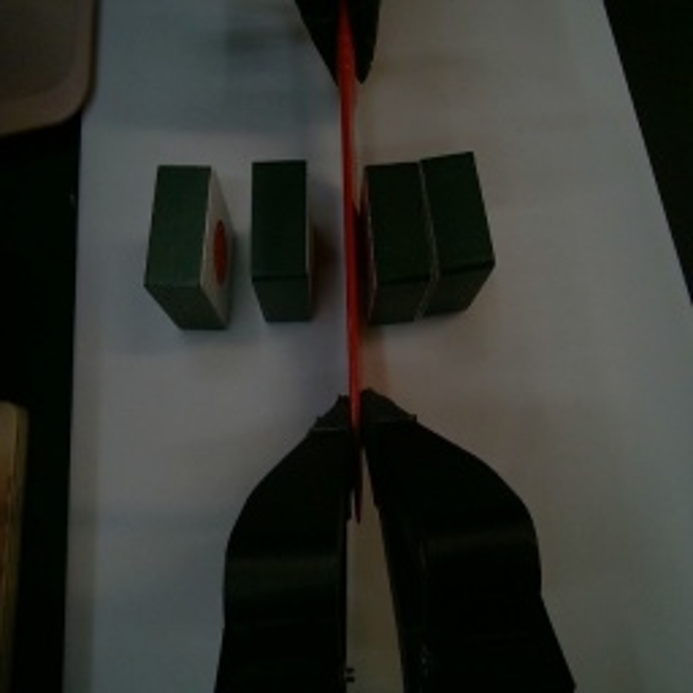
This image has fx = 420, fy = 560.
From the image, the width of the sushi roll is estimated at 2 cm.
The sushi roll lies at roughly 15 cm from the camera.
